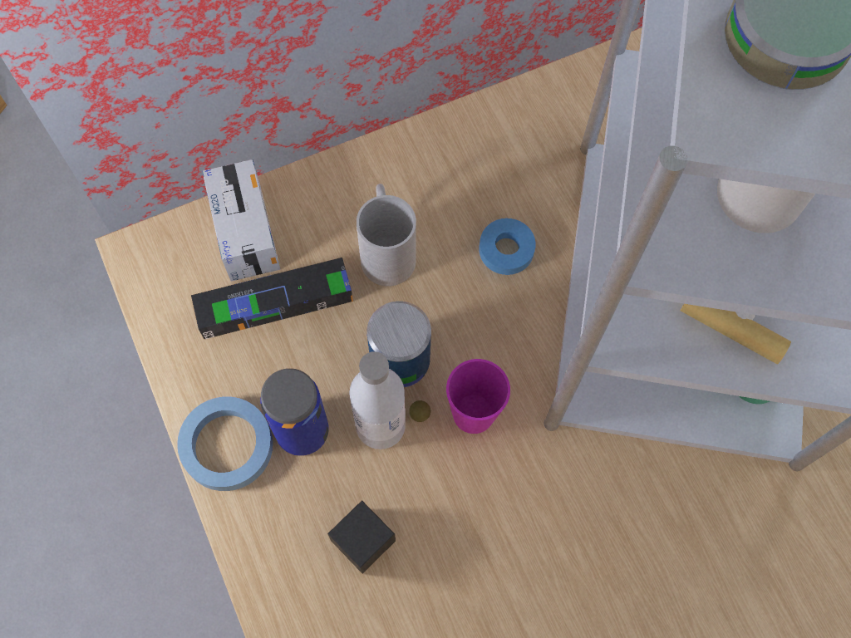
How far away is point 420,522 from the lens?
1258 mm

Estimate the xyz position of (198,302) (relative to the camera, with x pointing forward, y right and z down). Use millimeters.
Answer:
(1310, -278, -20)

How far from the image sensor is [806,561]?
1246 mm

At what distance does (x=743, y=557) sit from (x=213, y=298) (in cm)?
70.2

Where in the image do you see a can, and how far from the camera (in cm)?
[401, 339], 122.1 cm

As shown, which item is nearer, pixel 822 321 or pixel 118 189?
pixel 822 321

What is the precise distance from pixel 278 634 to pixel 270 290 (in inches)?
16.03

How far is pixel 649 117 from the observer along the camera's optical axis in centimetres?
94.5

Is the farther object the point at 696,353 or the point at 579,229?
the point at 579,229

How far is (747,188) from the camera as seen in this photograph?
86.0 cm

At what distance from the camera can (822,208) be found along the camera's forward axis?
0.915 m

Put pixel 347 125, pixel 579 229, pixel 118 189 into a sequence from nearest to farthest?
pixel 579 229 < pixel 118 189 < pixel 347 125

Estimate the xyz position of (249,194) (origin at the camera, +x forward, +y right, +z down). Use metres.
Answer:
(1.328, -0.218, -0.154)

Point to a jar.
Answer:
(294, 411)

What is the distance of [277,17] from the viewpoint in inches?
57.23

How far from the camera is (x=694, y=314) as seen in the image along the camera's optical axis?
3.573 ft

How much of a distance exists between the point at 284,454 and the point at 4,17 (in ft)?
1.989

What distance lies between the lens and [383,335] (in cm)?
122.3

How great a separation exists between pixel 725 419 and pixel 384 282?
1.479ft
